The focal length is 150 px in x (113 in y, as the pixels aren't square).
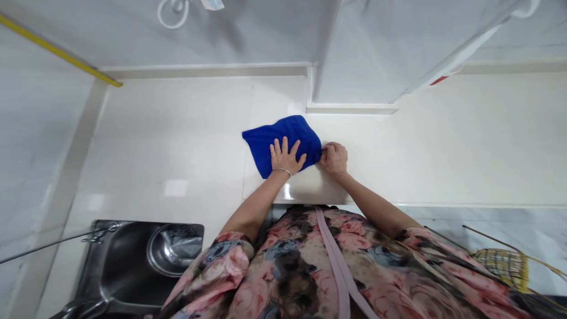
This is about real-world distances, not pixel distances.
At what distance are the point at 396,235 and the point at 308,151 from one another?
332 mm

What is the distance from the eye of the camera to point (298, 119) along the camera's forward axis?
503 millimetres

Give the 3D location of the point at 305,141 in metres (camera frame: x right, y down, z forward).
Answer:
(0.071, -0.077, 0.483)

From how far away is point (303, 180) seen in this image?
0.457 meters

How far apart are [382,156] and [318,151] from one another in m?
0.325

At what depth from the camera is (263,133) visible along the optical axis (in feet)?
1.639

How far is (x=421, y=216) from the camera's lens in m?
1.206

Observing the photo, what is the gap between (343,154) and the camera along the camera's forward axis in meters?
0.439

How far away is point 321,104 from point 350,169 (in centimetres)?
40.0

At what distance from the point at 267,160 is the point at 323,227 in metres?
0.293

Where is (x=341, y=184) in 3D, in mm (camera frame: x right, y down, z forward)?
(160, 91, 407)

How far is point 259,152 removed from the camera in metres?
0.489

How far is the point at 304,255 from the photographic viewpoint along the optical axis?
20.8 centimetres

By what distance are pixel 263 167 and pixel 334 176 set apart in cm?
22.3

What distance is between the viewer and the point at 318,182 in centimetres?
46.4

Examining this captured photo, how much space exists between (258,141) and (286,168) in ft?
0.506

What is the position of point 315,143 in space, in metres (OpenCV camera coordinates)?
(0.106, -0.071, 0.484)

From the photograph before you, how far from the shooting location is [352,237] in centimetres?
23.6
